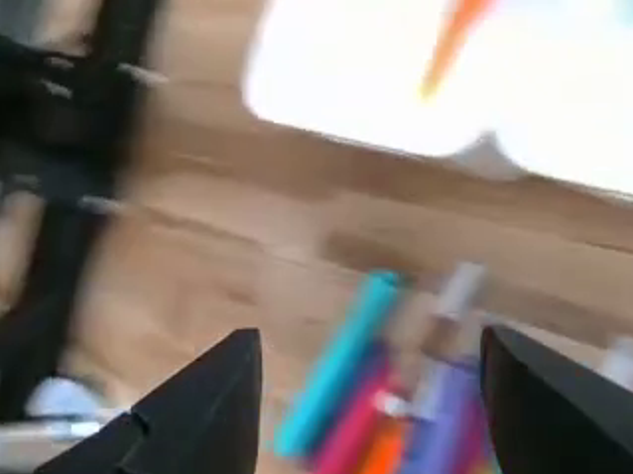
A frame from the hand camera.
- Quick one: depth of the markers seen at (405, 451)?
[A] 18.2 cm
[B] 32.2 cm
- [B]
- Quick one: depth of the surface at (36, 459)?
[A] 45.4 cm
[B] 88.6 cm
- [A]
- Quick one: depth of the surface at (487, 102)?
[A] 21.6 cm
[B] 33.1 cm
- [B]
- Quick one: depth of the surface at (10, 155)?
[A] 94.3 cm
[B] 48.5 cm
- [B]
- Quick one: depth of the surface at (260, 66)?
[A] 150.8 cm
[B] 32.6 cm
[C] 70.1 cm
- [B]
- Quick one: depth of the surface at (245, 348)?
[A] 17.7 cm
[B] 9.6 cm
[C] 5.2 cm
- [B]
